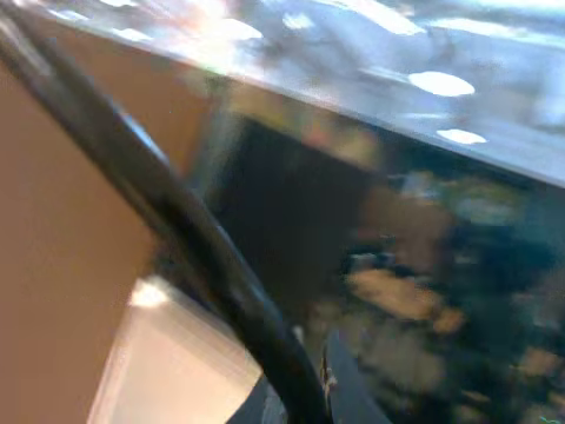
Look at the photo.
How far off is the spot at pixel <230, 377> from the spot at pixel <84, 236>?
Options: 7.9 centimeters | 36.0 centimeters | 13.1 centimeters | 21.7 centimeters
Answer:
36.0 centimeters
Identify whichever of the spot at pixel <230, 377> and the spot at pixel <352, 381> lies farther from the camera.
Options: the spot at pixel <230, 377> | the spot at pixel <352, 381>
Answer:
the spot at pixel <230, 377>
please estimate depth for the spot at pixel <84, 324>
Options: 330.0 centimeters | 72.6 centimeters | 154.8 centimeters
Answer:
72.6 centimeters
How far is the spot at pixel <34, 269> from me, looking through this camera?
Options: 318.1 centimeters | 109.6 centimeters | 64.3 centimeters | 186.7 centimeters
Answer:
64.3 centimeters
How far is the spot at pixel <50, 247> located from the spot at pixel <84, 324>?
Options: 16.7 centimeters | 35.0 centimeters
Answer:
16.7 centimeters
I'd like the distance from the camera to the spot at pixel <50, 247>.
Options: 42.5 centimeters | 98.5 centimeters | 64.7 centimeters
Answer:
64.7 centimeters
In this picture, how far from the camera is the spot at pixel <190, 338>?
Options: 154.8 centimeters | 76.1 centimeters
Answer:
76.1 centimeters
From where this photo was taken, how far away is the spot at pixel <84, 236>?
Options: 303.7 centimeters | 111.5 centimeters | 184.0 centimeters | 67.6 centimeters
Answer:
67.6 centimeters
